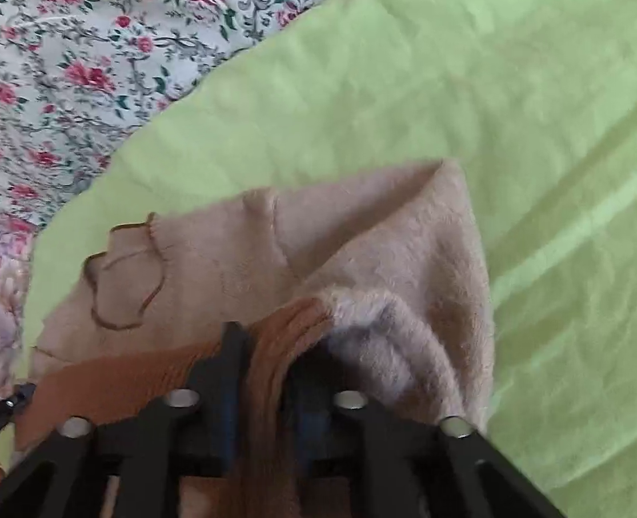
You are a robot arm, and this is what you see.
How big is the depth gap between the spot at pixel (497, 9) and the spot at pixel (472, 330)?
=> 0.029 m
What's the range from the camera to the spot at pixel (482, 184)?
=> 0.128 m
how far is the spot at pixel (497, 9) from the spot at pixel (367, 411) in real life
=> 0.192 m
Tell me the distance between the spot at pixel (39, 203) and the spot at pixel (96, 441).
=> 0.542 m
